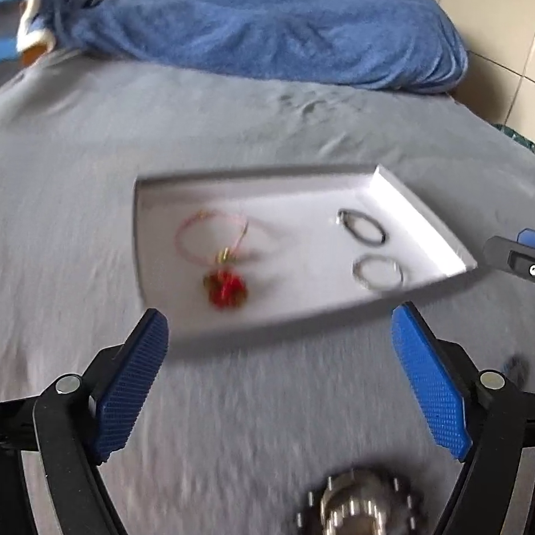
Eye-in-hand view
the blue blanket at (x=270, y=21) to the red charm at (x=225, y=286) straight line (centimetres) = 87.0
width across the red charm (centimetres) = 3.1
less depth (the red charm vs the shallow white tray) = red charm
